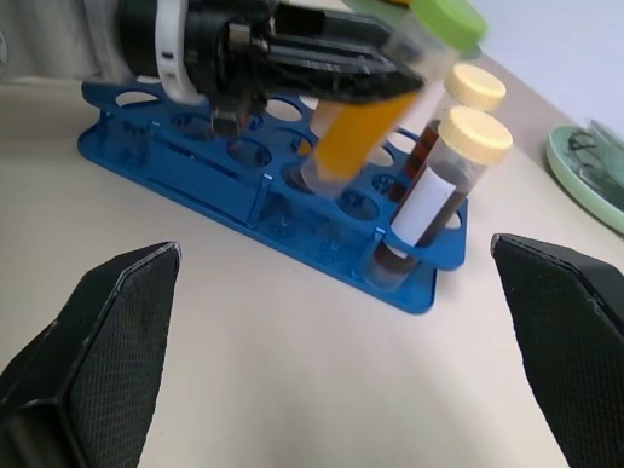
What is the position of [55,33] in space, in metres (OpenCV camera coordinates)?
(-0.111, -0.087, 0.201)

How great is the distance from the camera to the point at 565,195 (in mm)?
488

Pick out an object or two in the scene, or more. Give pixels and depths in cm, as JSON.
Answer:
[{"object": "blue rack", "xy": [215, 171], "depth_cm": 27.0}]

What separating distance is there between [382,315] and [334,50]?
0.155 metres

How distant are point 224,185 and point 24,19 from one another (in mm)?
123

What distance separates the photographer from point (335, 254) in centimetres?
29.4

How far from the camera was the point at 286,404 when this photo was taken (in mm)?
225

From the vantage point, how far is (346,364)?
0.834ft

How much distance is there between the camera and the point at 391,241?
265 mm

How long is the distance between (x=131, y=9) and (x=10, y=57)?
0.060 meters

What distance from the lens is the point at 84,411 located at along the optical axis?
2.35 inches

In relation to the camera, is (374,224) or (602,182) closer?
(374,224)

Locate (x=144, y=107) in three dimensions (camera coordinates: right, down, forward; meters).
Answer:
(-0.097, -0.074, 0.273)

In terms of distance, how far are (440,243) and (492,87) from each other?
9.2cm

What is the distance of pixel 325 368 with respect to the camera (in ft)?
0.812

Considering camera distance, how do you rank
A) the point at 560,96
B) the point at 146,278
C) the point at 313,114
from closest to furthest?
the point at 146,278 < the point at 313,114 < the point at 560,96

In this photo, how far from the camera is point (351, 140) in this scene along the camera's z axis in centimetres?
24.5
